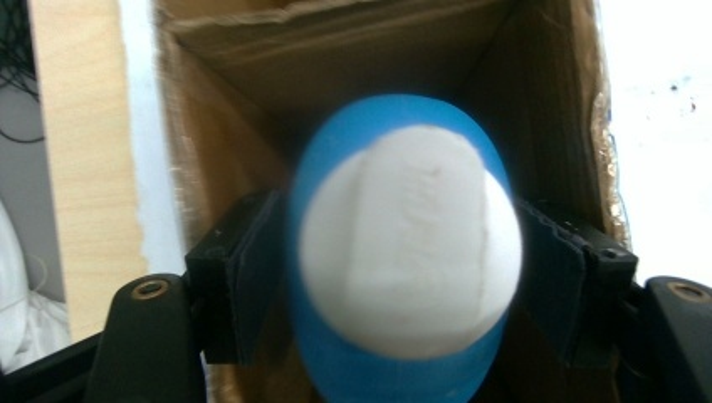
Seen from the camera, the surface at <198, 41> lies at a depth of 9.1 centimetres.
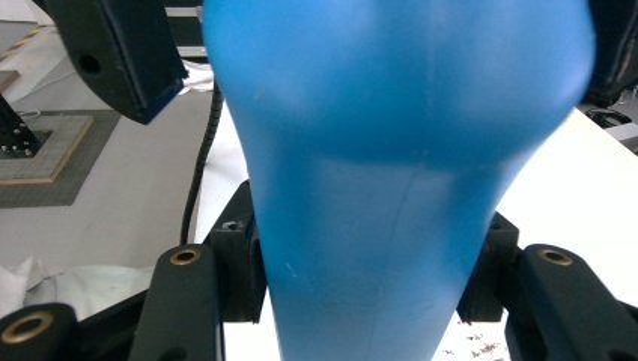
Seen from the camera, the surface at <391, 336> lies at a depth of 7.7 centimetres.
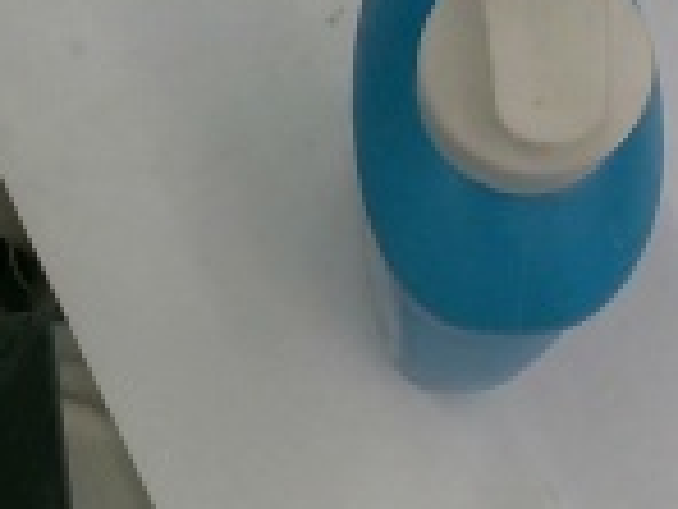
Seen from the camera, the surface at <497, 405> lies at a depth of 31.6 centimetres.
